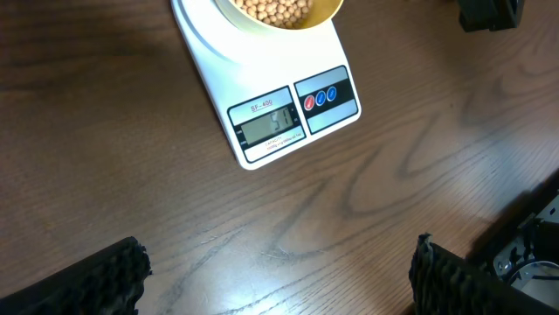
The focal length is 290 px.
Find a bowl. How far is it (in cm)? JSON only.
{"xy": [243, 24], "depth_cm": 22.1}
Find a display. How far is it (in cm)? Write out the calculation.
Pixel: (271, 123)
Endpoints: (244, 134), (290, 116)
Size in the image = √((290 − 244)² + (134 − 116)²) = 49 px
Actual size ≈ 5.0 cm
Depth = focal length × actual size ÷ size in the image = 290 × 5.0 ÷ 49 = 29.6 cm
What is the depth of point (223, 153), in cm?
27.4
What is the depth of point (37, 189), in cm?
21.8
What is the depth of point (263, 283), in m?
0.282
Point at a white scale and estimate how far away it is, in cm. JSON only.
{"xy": [278, 81], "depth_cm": 27.4}
